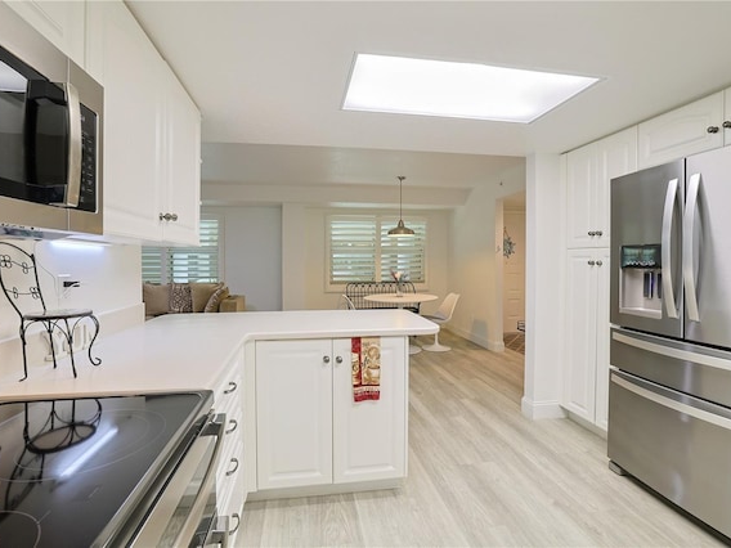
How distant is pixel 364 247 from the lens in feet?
23.3

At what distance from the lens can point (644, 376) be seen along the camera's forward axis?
2008mm

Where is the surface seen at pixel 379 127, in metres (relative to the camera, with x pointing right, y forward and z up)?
(0.09, 2.41, 0.93)

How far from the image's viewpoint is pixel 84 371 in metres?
1.26

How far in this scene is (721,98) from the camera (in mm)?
1834

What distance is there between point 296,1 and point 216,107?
105 cm

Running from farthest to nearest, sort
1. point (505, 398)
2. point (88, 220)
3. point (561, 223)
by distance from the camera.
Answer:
point (505, 398) > point (561, 223) > point (88, 220)

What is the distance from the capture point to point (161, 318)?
2373 millimetres

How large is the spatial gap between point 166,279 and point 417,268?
14.7 ft

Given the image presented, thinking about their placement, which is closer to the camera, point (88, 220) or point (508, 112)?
point (88, 220)

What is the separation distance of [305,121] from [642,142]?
2.04 m

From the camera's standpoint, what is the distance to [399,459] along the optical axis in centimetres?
204

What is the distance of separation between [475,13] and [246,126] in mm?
1601

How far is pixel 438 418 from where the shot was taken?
308cm

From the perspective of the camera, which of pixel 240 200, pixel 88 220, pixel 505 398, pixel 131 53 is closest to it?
pixel 88 220

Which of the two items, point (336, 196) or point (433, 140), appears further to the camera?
point (336, 196)

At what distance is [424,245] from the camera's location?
7301 millimetres

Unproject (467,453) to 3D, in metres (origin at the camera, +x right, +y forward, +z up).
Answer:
(0.68, 2.51, -1.19)

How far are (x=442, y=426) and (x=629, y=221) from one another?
1914 mm

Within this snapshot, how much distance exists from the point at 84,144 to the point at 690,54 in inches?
86.0

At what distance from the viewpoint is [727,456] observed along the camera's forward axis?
5.19 feet

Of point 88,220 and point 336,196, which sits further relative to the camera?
point 336,196

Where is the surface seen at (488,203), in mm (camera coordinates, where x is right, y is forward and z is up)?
(1797, 5496, 1021)
